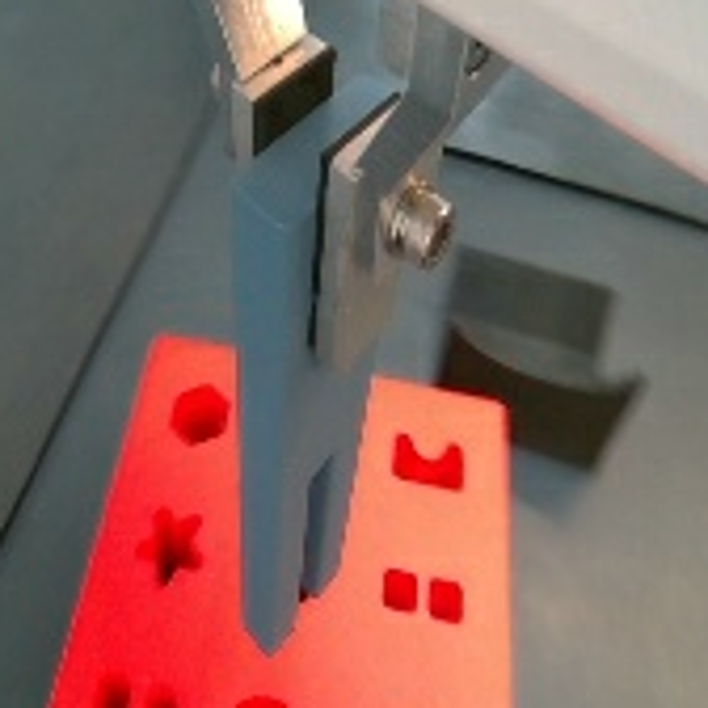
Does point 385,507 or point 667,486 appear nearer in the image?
point 385,507

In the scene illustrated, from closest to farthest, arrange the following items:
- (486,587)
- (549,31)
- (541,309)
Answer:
(549,31) < (486,587) < (541,309)

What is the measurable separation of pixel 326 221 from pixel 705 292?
0.541 metres

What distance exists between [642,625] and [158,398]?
1.046ft

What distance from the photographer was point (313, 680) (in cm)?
32.8

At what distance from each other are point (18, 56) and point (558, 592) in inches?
17.26

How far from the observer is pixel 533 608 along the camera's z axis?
1.372 ft

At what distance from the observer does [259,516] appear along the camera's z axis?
0.177 meters

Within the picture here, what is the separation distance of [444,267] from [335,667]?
298mm

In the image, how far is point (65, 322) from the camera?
0.454m

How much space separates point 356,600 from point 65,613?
0.586 feet

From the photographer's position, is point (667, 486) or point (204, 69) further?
point (204, 69)

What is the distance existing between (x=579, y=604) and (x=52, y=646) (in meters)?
0.324

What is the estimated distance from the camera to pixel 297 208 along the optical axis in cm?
12.1

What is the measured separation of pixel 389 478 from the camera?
0.395 metres

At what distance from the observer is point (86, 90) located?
0.484 m

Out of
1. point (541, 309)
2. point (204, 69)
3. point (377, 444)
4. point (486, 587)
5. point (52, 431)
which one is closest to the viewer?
point (486, 587)

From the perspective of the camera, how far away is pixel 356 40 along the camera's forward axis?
0.635m

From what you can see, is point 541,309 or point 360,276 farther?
point 541,309

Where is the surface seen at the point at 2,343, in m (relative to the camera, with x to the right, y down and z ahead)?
(-0.229, -0.006, 0.408)

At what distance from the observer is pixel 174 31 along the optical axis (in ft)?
1.928

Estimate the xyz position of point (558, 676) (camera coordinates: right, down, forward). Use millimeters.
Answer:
(121, 144, 398)

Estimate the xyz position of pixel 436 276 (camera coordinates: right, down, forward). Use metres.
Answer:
(0.065, -0.047, 0.555)
